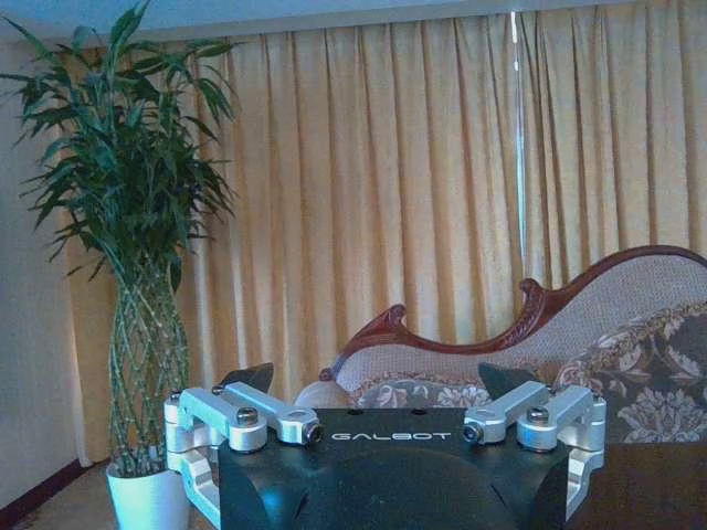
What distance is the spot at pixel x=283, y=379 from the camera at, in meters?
2.386 m or so.
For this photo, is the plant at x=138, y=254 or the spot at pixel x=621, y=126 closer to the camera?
The plant at x=138, y=254 is closer to the camera.
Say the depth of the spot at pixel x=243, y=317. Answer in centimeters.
236.4 cm, roughly.
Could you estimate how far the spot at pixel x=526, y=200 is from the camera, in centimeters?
Roughly 229.0 cm from the viewpoint.
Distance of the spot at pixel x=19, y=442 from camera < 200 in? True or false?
True.
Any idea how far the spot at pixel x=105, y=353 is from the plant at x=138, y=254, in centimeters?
About 101.0 cm apart.
